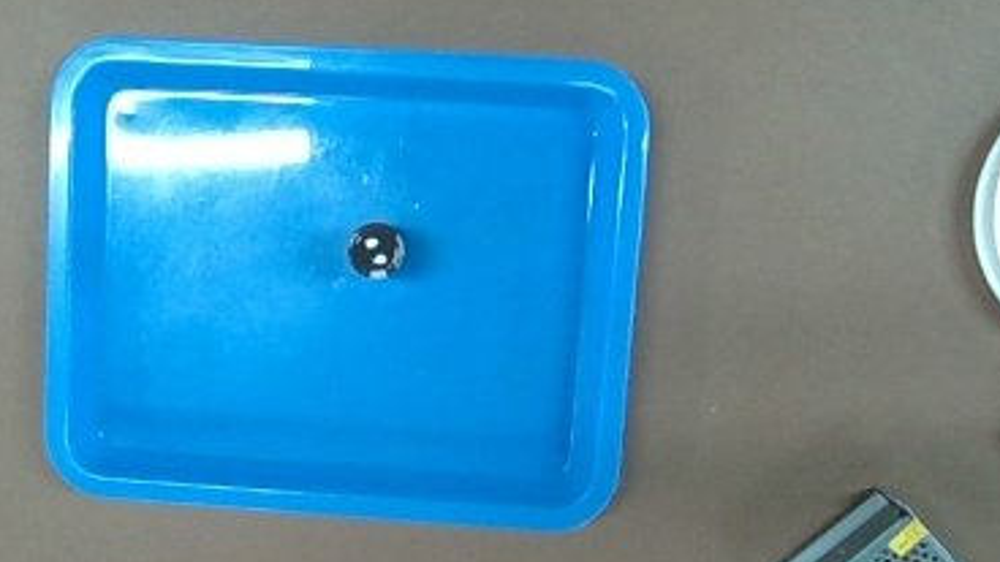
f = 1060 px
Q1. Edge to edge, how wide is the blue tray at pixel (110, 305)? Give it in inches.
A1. Approximately 13.2in.

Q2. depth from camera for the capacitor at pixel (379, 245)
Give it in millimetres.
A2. It's 573mm away.

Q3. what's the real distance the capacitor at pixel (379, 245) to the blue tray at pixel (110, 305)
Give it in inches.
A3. It's about 6.9in.

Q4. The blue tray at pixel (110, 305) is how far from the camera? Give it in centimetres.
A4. Depth: 63.2cm.

